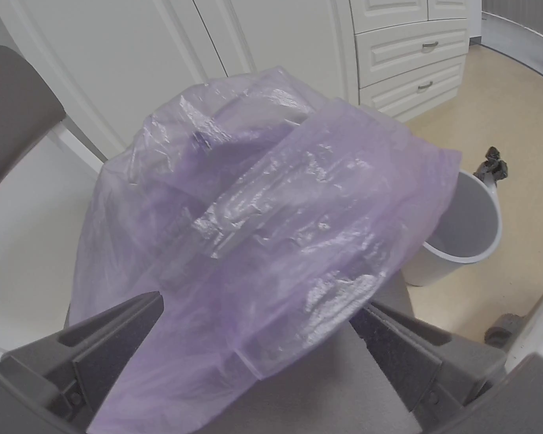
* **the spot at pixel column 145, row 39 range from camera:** 11.4 inches.
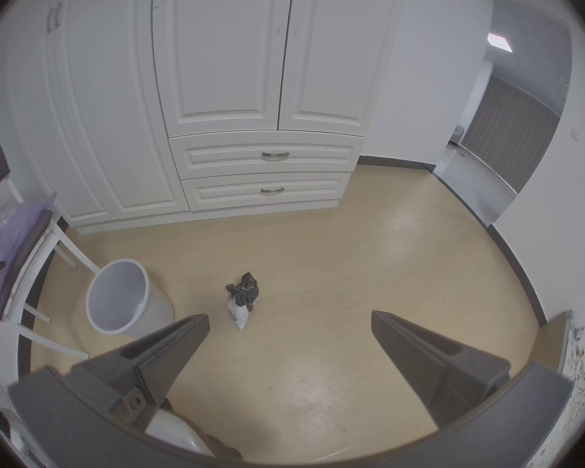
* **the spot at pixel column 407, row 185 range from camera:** 56.0 inches.
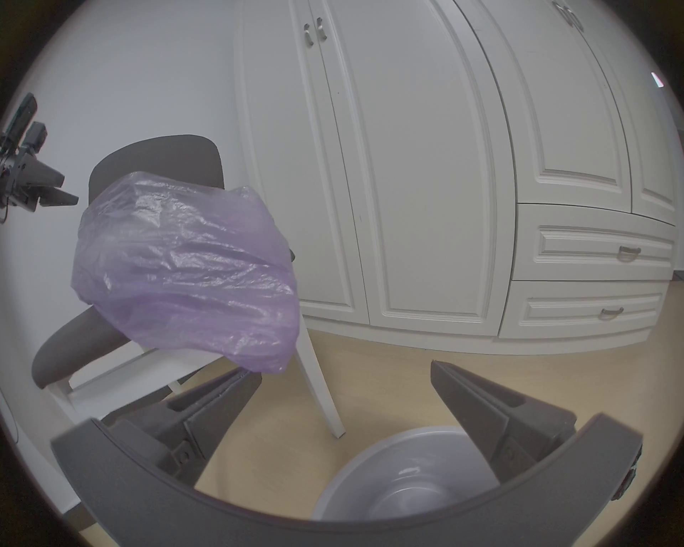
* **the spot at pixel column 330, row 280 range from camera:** 24.4 inches.
